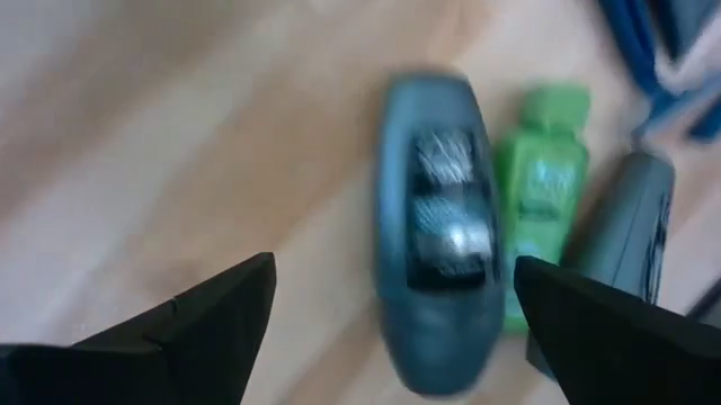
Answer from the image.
How far above or below the gripper's pointing line is the bottle at (542,153) in the wrist camera image? Round it.
Up: 3 cm.
Checking alignment with the bottle at (542,153): does the arm go left or right?
Right.
If the hand keeps moving straight where it points, how far until the fingertips are level with the bottle at (542,153)? Round it.
About 4 cm.
